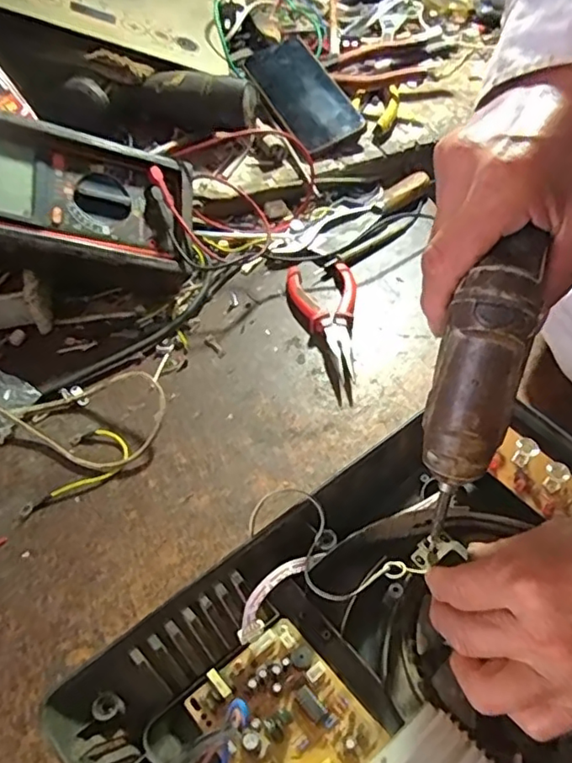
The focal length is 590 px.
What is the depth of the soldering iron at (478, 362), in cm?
29.2
